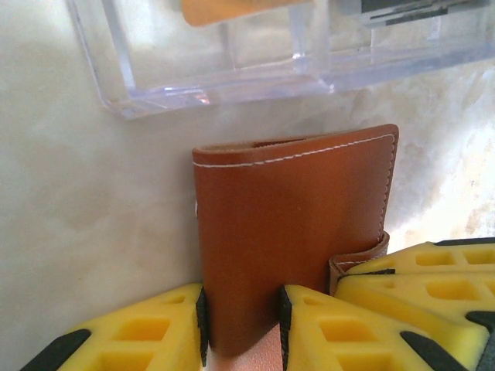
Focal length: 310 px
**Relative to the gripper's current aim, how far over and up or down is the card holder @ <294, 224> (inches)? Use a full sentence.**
Aiming the tool tip at the card holder @ <294, 224> without moving forward requires 0.5 inches to the right and 1.0 inches up.

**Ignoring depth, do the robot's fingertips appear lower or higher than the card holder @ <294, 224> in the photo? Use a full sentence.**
In the photo, the robot's fingertips appear lower than the card holder @ <294, 224>.

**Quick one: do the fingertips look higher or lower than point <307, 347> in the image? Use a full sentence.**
In the image, the fingertips appear higher than point <307, 347>.

